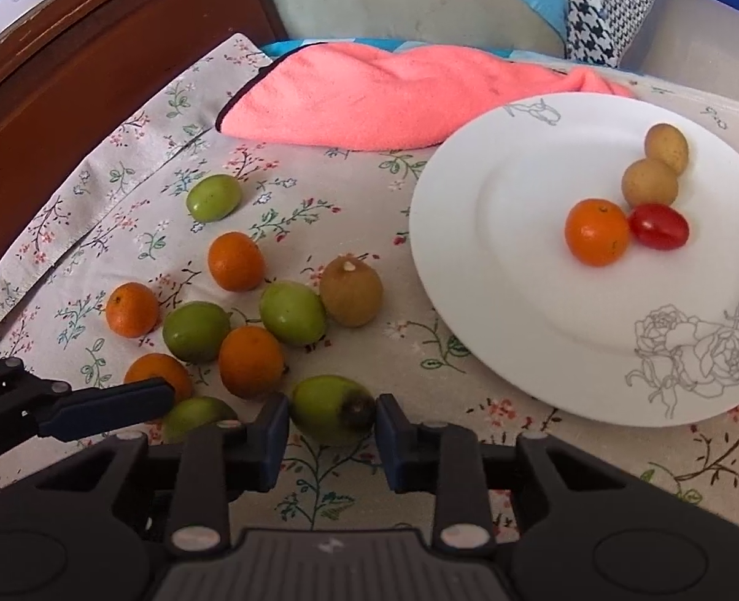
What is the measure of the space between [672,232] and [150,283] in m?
0.292

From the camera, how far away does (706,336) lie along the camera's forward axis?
0.156 meters

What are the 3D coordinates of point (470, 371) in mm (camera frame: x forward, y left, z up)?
(180, -41, -28)

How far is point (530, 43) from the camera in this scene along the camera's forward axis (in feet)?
1.105

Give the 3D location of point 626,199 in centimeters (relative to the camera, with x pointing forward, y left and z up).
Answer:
(19.9, -12.9, 5.0)

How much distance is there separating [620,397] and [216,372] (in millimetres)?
181

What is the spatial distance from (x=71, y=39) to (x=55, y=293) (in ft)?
0.738

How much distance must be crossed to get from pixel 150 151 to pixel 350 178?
0.209 metres

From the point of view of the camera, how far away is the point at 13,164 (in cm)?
29.4

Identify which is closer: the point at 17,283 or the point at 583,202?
the point at 583,202

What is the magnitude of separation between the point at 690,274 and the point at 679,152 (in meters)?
0.068

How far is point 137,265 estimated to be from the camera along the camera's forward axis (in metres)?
0.277

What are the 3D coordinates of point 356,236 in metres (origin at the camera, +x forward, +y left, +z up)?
(0.243, 0.007, 0.034)

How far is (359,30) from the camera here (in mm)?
427

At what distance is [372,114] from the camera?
279mm

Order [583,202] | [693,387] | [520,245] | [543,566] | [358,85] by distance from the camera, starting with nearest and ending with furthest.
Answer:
1. [543,566]
2. [693,387]
3. [583,202]
4. [520,245]
5. [358,85]

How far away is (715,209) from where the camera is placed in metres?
0.190

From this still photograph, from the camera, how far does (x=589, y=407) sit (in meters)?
0.149

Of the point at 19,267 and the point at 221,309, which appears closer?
the point at 221,309

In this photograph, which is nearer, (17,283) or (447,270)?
(447,270)

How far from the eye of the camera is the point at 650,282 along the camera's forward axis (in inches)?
7.09

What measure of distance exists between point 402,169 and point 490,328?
13.2 cm

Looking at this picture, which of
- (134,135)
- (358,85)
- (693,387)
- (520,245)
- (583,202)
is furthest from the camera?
(134,135)
